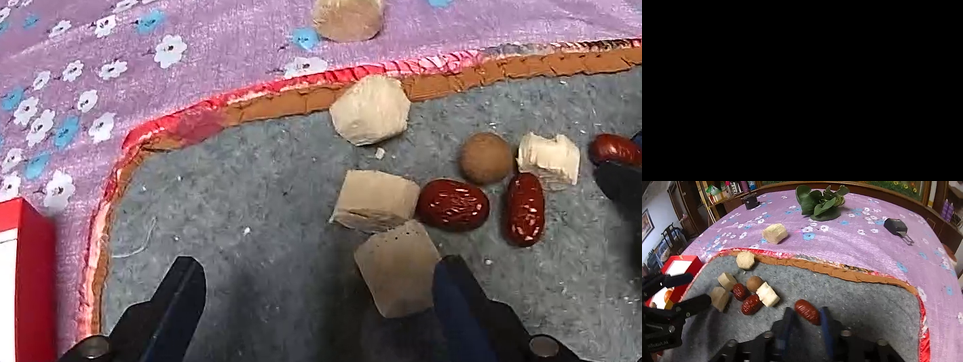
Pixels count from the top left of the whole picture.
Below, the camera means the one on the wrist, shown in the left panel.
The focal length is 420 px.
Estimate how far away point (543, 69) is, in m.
0.194
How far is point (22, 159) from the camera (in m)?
0.214
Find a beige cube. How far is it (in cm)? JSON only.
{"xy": [397, 276], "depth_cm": 13.6}
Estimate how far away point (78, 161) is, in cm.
20.6
